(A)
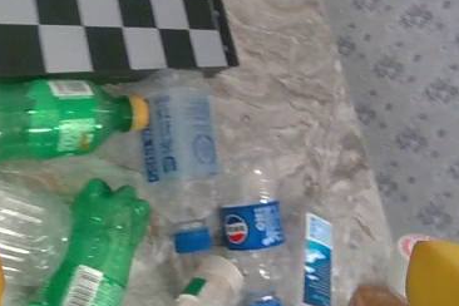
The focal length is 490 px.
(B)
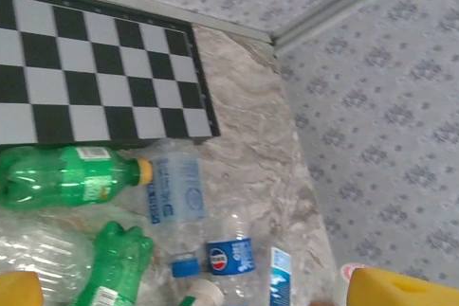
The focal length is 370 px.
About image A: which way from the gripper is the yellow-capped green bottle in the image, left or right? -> Left
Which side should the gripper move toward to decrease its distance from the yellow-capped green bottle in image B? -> Left
